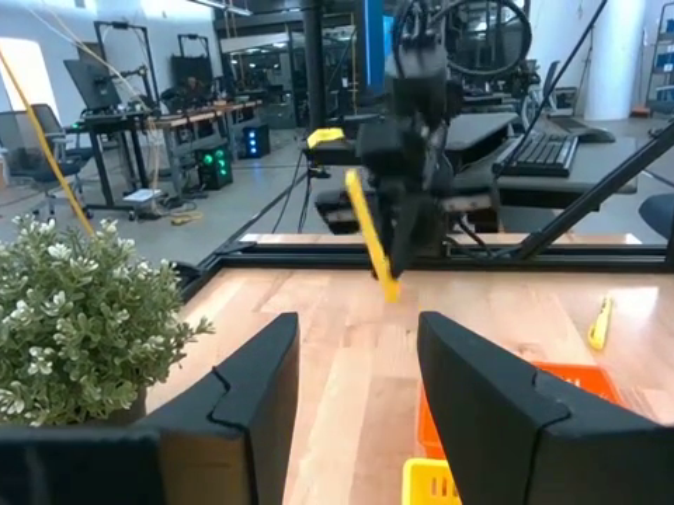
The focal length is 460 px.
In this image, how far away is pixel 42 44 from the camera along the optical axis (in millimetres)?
4800

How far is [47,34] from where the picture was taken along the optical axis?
475.6 centimetres

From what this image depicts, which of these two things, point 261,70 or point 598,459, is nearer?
point 598,459

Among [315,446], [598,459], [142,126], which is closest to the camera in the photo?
[598,459]

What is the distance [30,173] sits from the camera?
431.4 centimetres

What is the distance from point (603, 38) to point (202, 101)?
14.298 feet

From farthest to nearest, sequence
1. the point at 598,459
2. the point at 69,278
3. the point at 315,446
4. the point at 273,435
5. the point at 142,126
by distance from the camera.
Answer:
the point at 142,126, the point at 315,446, the point at 69,278, the point at 273,435, the point at 598,459

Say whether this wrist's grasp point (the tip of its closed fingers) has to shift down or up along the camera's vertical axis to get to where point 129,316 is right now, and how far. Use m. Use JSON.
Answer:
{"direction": "down", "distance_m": 0.027}

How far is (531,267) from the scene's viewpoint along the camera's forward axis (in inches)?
28.10

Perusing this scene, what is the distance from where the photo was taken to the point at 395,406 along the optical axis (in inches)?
17.66

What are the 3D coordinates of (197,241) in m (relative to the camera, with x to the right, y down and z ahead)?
(-1.064, -0.080, 3.415)

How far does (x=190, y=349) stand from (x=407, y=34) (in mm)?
440

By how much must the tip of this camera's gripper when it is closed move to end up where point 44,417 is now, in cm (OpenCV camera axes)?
(-19.5, 8.6, 17.2)

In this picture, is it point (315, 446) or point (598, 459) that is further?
point (315, 446)

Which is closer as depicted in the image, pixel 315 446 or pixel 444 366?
pixel 444 366

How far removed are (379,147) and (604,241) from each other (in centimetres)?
55.3

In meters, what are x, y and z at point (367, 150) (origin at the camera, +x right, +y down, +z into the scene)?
(0.028, -0.095, 0.426)

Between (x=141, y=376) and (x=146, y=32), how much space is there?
562.8 centimetres

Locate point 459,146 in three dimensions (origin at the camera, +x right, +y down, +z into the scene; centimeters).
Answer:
(27.9, -24.2, 104.8)

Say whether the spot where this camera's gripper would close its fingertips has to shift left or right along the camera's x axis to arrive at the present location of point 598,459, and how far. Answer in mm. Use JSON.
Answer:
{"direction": "right", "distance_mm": 22}

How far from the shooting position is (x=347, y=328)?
59.2 centimetres

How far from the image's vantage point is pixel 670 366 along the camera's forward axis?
0.481 meters

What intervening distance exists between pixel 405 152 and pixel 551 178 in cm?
66.9

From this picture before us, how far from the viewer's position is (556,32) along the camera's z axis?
468.8 centimetres

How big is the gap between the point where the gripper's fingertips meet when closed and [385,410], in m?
0.364

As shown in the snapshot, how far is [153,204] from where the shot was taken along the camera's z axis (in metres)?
4.191

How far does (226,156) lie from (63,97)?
1919 mm
